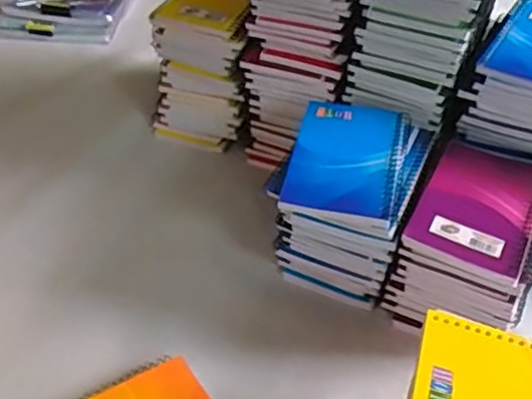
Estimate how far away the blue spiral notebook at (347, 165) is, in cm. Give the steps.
Opposite edges: (366, 107), (332, 221)
Physical span ≈ 9.3 cm
Span in the image = √((366 − 332)² + (221 − 107)²) = 119 px
Focal length ≈ 620 px
Distance = focal length × physical span / span in the image = 620 × 9.3 / 119 = 48.5 cm
